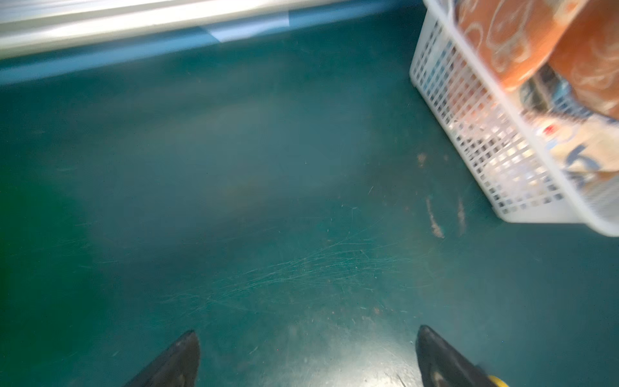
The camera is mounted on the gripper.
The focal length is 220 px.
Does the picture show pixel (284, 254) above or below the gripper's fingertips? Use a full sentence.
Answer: Pixel (284, 254) appears above the gripper's fingertips in the picture.
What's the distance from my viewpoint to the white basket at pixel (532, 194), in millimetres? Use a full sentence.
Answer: The range from the camera to the white basket at pixel (532, 194) is 251 mm.
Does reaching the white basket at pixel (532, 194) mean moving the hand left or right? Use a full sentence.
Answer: For alignment with the white basket at pixel (532, 194), the direction of travel is right.
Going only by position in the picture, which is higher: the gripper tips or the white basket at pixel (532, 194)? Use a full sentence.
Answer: The white basket at pixel (532, 194) is higher in the picture.
